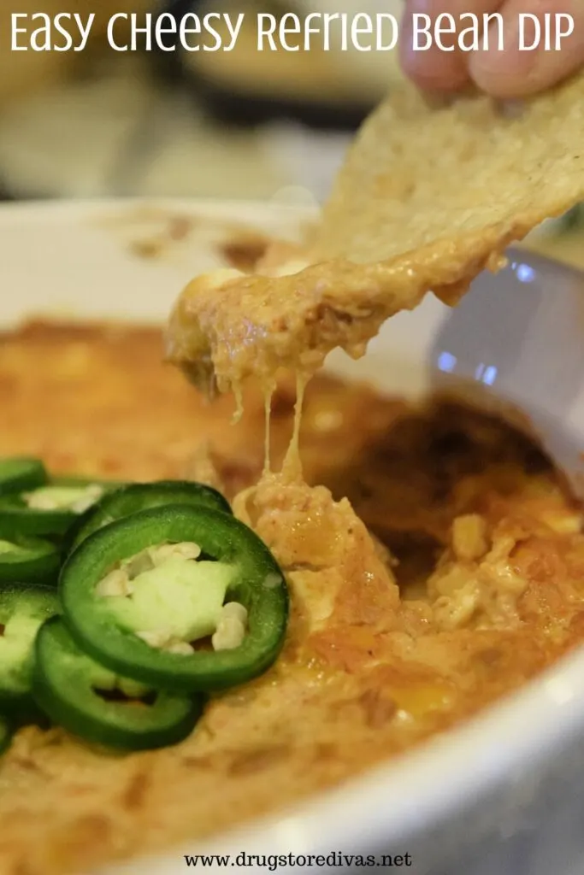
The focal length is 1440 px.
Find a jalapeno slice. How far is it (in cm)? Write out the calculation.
Position in the image: (177, 599)
Endpoints: (60, 580), (287, 615)
Size in the image = √((287 − 60)² + (615 − 580)²) = 230 px
True size ≈ 2.9 cm
Depth = focal length × true size / size in the image = 1440 × 2.9 / 230 = 18.2 cm
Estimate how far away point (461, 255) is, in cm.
18.2
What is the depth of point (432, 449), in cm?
23.4
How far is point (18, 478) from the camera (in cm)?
22.2
